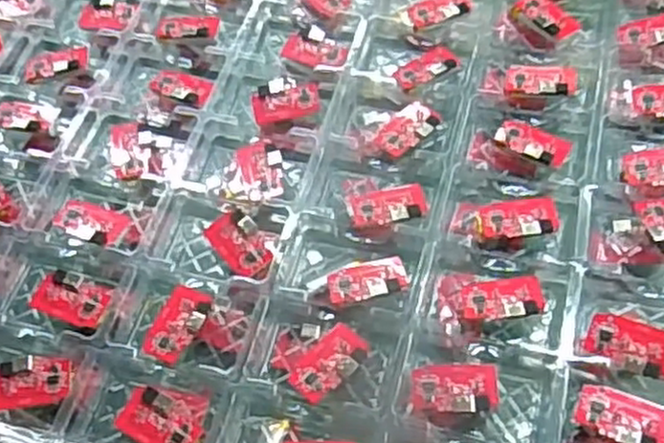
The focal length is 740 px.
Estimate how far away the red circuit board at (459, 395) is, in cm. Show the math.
Edges: (409, 395), (499, 395)
True size ≈ 3.8 cm
Size in pixels = 499 - 409 = 90 px
Depth = focal length × true size / size in pixels = 740 × 3.8 / 90 = 31.2 cm
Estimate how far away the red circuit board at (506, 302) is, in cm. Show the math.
Edges: (457, 308), (545, 303)
True size ≈ 4.0 cm
Size in pixels = √((545 - 457)² + (308 - 303)²) = 88 px
Depth = focal length × true size / size in pixels = 740 × 4.0 / 88 = 33.6 cm
